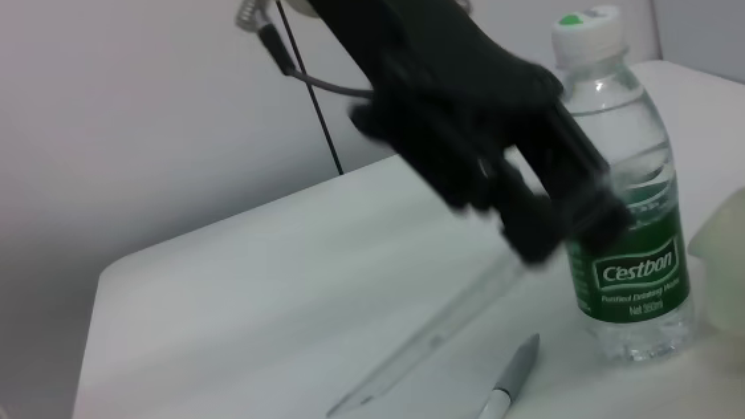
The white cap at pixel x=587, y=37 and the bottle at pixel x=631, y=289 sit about 4.9 inches from each other.
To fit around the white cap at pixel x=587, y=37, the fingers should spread 1.2 inches.
